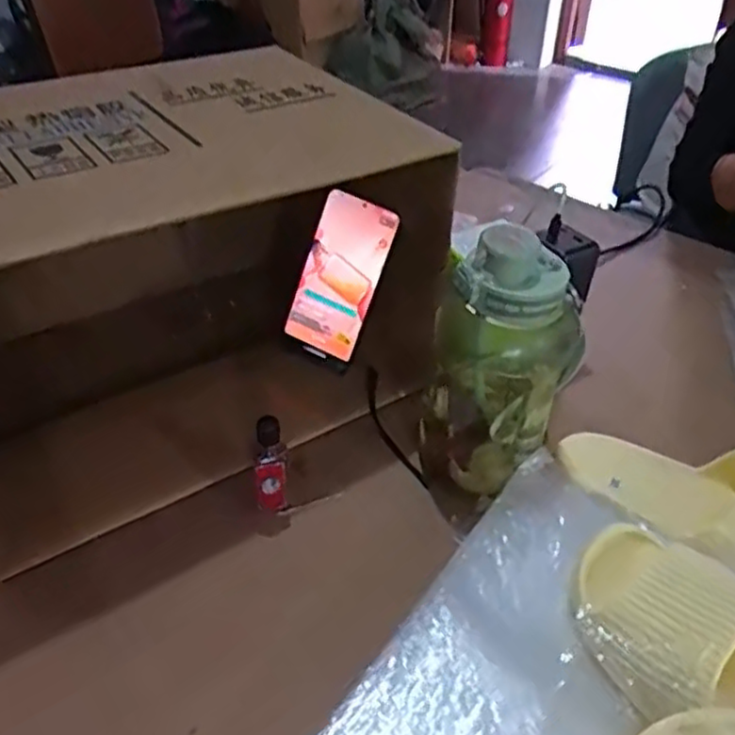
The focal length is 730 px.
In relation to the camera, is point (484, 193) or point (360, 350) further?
point (484, 193)

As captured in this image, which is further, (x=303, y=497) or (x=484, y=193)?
(x=484, y=193)

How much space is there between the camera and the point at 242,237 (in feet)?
2.463

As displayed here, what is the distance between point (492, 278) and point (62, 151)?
30.0 cm

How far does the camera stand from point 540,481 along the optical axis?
57.2 centimetres

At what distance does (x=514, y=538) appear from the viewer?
1.746 feet

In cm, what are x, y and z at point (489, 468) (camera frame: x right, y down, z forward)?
(9.9, 8.2, 59.4)

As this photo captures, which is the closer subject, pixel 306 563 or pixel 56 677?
pixel 56 677

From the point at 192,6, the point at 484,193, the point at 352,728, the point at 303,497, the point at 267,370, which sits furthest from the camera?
the point at 192,6

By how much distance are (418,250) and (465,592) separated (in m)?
0.289

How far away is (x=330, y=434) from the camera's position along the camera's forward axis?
65.0 cm

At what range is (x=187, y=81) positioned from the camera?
1.962 feet

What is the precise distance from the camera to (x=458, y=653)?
1.536 ft

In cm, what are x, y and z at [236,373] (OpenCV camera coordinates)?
(-12.0, 0.6, 66.9)

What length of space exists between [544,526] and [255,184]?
318mm

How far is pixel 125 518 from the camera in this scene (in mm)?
570

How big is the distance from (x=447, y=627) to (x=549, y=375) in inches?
7.67

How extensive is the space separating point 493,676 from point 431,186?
35.6 centimetres

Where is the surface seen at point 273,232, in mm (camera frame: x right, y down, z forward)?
(-99, -143, 770)

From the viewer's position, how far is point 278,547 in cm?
56.7

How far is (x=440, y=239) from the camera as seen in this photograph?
2.039 ft

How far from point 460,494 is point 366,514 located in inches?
3.14

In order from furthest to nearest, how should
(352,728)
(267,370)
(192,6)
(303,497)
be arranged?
1. (192,6)
2. (267,370)
3. (303,497)
4. (352,728)
